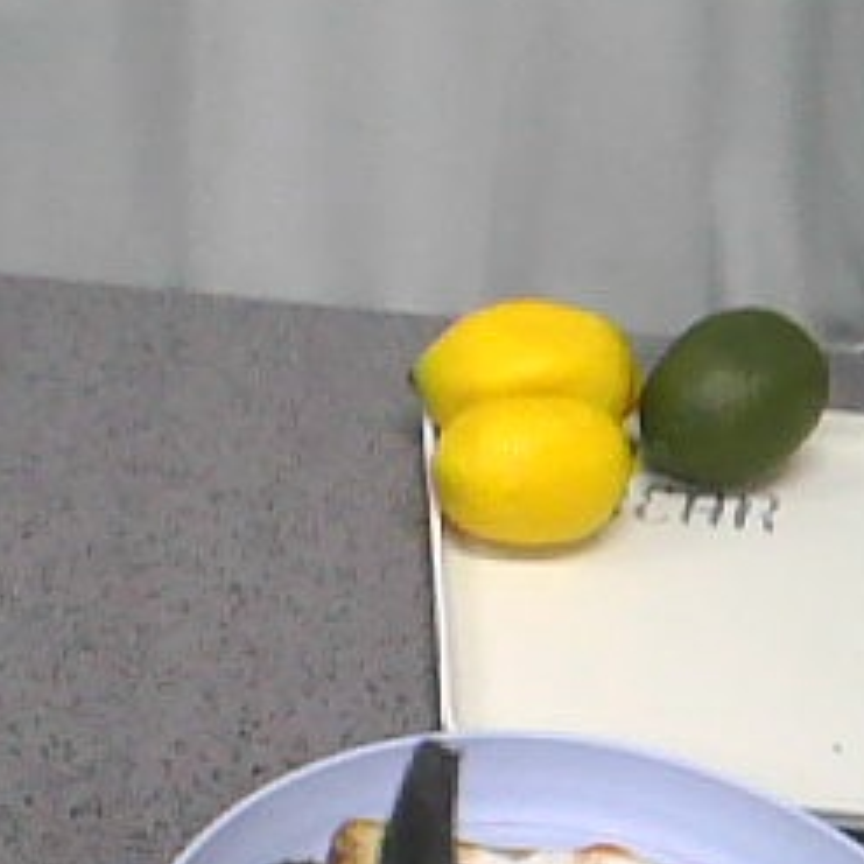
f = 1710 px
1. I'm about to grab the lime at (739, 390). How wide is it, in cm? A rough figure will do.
8
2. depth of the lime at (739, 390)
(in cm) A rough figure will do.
66
